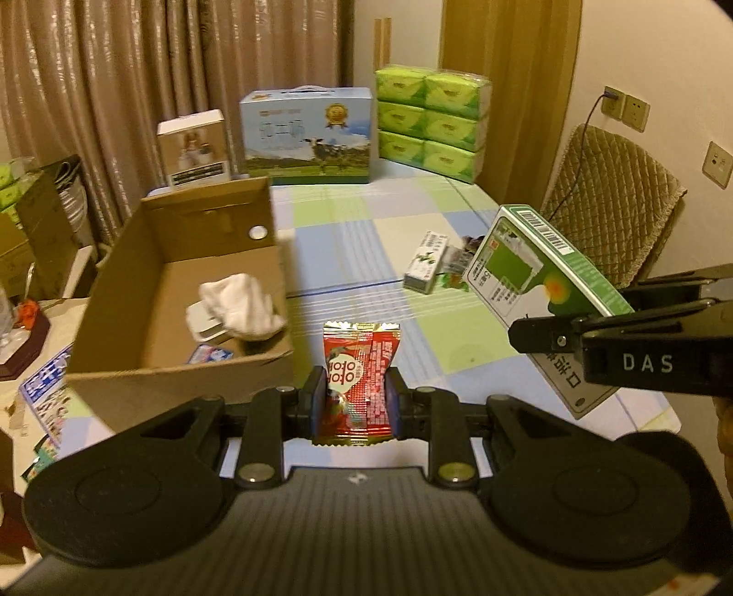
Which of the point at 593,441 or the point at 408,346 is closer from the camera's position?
the point at 593,441

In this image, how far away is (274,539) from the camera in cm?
4.2

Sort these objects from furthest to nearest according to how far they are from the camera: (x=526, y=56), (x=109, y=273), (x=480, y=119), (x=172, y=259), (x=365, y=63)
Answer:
(x=365, y=63)
(x=526, y=56)
(x=480, y=119)
(x=172, y=259)
(x=109, y=273)

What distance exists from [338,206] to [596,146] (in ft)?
2.571

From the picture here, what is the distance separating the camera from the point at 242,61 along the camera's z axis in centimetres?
120.4

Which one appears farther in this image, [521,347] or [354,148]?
[354,148]

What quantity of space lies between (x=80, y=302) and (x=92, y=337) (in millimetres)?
802

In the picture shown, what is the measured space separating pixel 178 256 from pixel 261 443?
541 millimetres

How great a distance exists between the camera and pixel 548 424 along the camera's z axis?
7.4 cm

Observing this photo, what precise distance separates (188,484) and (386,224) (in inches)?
23.65

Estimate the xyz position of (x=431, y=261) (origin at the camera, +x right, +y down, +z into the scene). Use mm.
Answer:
(111, -44, 505)

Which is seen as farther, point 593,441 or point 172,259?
point 172,259

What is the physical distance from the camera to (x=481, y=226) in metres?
0.634

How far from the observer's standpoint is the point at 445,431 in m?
0.077

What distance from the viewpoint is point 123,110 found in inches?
45.34

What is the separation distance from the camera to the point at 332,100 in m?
0.615

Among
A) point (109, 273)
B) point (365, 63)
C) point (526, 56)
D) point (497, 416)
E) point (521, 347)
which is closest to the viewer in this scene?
point (497, 416)

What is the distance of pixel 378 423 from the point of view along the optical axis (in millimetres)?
141

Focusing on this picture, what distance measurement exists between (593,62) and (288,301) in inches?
43.81

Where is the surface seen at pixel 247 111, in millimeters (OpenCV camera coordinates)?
(-227, -372, 614)

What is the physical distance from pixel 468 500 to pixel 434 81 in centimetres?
79.1

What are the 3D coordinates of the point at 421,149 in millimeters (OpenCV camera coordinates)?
(158, -348, 782)

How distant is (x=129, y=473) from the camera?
5.0 cm
